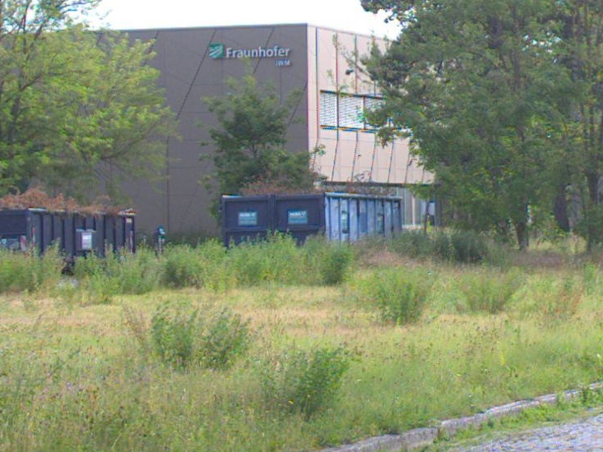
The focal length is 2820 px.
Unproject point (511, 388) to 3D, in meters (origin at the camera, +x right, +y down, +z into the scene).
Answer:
(1.74, 1.34, 23.33)

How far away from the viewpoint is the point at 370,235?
64190 millimetres

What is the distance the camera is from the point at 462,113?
68.3 m

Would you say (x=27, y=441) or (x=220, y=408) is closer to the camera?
(x=27, y=441)

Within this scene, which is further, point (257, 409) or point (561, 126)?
point (561, 126)

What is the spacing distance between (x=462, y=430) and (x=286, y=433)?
2.61 meters

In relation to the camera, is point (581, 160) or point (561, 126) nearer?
point (581, 160)

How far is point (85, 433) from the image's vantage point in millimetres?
16218

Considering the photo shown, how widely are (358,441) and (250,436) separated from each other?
3.56ft

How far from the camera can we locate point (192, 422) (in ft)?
58.8

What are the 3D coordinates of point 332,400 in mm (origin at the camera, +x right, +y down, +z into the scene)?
(213, 1197, 19398)

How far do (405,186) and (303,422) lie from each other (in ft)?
157

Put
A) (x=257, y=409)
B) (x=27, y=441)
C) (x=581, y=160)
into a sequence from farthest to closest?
(x=581, y=160) > (x=257, y=409) > (x=27, y=441)

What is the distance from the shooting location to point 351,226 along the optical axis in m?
62.8

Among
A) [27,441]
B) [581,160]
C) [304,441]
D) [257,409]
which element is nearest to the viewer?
[27,441]

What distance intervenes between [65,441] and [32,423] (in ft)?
0.70

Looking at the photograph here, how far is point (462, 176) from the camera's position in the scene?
70.3 m

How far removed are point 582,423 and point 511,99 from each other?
4395 cm

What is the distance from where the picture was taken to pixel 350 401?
19.4 metres

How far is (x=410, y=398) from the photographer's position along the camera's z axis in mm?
20777

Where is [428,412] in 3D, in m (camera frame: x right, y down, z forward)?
(0.91, 1.32, 20.17)

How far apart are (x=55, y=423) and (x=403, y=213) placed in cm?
5049

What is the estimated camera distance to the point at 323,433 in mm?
18331
